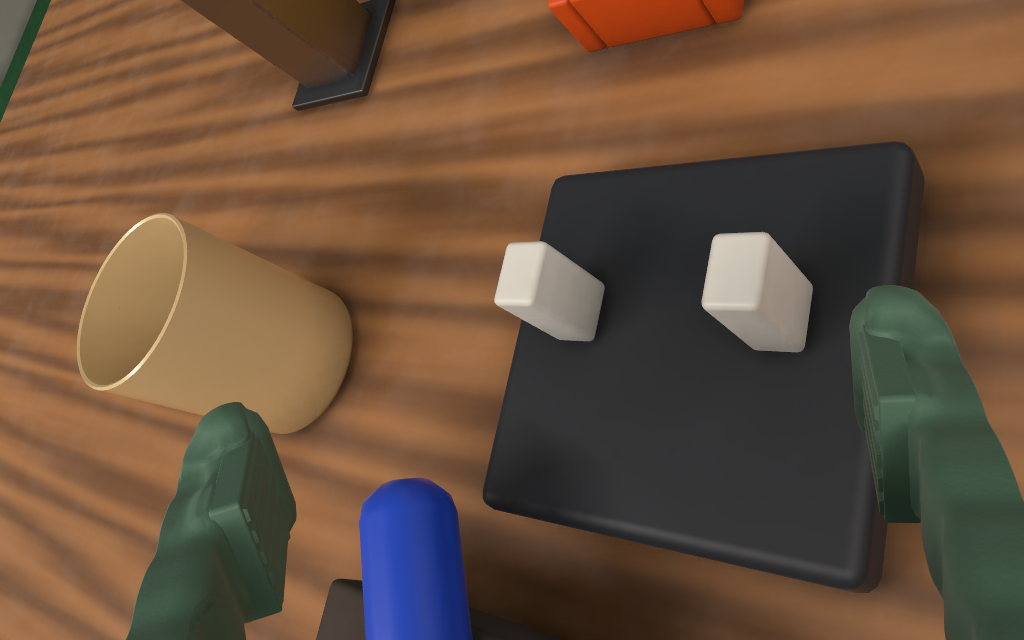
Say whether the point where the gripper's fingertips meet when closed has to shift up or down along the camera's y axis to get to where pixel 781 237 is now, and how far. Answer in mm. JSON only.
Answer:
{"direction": "up", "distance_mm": 55}

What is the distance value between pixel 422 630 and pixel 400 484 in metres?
0.062

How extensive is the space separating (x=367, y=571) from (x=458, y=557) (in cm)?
3.9

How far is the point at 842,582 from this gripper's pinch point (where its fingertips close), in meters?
0.169

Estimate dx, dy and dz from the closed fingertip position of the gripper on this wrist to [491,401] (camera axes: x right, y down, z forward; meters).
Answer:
(-0.021, 0.026, 0.271)

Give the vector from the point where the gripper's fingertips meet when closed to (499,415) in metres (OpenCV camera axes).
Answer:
(-0.016, 0.028, 0.224)

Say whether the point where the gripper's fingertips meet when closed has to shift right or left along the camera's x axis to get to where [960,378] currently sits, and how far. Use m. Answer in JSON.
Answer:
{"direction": "right", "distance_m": 0.065}

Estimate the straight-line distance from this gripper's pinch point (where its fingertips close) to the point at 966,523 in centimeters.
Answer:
8.9

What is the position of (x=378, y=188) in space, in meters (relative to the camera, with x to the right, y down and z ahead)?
(-0.097, -0.095, 0.573)

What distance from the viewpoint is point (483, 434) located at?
17.41 inches

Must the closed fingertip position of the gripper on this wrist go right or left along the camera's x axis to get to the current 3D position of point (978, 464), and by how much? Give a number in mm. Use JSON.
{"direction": "right", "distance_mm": 56}

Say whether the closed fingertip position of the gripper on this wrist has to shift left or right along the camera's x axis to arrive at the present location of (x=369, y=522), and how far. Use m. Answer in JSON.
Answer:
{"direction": "left", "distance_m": 0.070}

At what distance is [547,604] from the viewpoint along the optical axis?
1.262 feet

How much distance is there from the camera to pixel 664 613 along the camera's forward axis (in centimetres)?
34.9

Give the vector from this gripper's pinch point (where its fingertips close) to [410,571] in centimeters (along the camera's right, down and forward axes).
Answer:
(-5.1, 8.2, 14.6)

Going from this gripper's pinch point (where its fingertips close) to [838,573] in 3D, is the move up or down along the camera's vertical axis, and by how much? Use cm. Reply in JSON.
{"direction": "down", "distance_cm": 7.0}

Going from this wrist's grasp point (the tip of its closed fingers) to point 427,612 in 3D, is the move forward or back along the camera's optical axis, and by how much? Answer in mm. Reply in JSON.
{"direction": "forward", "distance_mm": 139}

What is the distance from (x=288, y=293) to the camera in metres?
0.497

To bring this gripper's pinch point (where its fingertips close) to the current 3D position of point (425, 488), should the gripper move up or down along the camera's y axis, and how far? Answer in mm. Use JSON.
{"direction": "down", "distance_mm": 53}

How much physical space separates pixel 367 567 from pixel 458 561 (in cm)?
3.8
